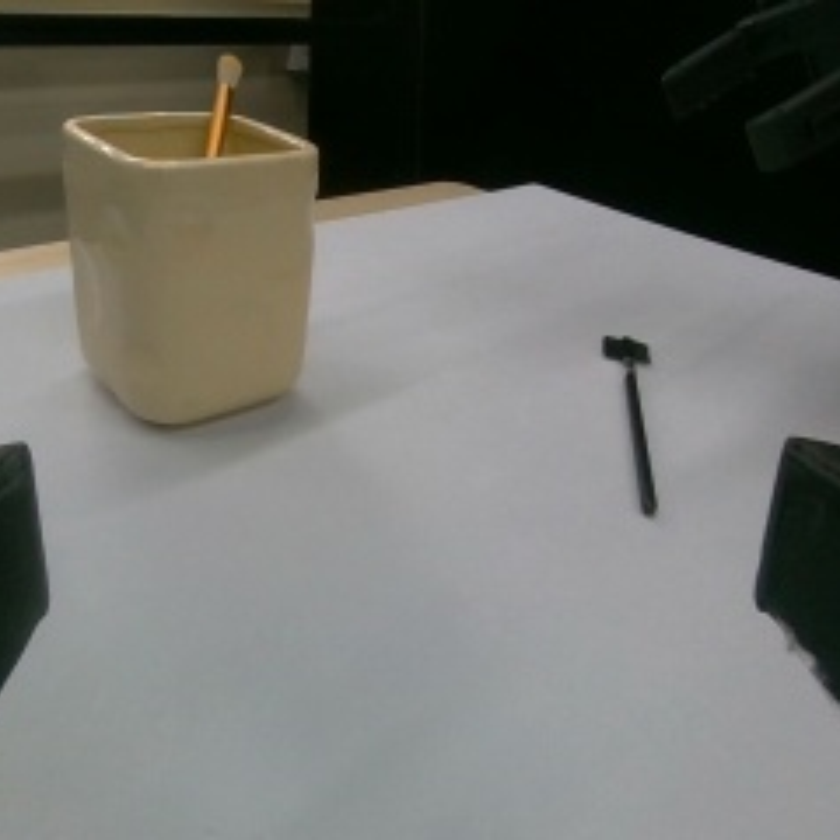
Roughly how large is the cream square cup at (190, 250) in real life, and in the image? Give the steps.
Physical span ≈ 13.7 cm
Edge pixels: (190, 113), (190, 421)
Apparent span = 421 - 113 = 308 px
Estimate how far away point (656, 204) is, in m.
1.134
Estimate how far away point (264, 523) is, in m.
0.273
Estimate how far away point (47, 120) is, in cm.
147.7
